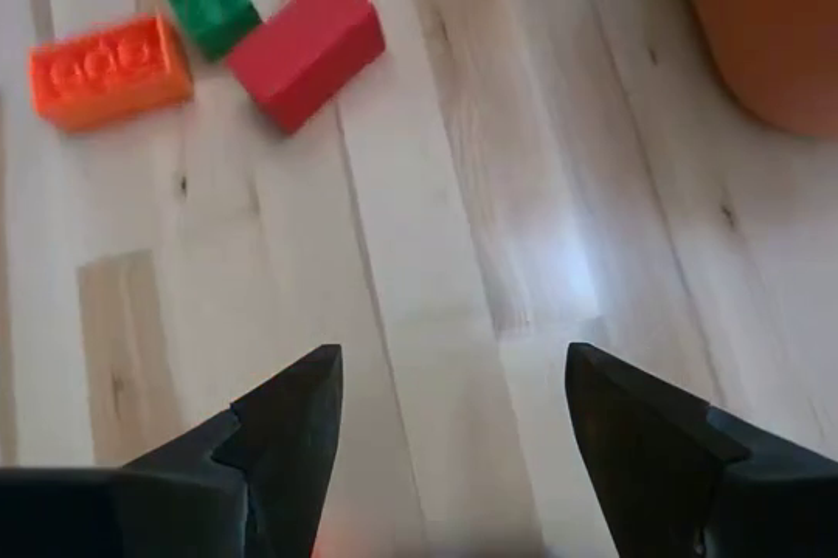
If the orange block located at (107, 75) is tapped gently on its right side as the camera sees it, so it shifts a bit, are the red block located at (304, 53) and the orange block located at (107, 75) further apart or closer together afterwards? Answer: further apart
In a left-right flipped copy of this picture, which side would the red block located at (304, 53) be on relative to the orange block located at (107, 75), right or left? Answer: left
